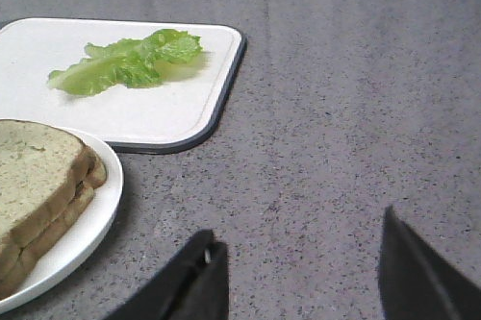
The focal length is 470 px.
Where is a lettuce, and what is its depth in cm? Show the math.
Pixel: (131, 62)
Opposite edges: (48, 78), (201, 49)
Apparent size = sqrt((201 - 48)^2 + (78 - 49)^2) = 156 px
Real size ≈ 15.1 cm
Distance from the camera = focal length * real size / apparent size = 470 * 15.1 / 156 = 45.5 cm
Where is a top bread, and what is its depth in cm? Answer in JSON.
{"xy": [45, 175], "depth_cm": 33.7}
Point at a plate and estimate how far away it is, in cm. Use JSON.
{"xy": [84, 237], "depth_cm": 33.3}
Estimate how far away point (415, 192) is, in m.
0.377
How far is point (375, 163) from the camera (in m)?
0.405
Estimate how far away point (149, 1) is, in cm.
68.1
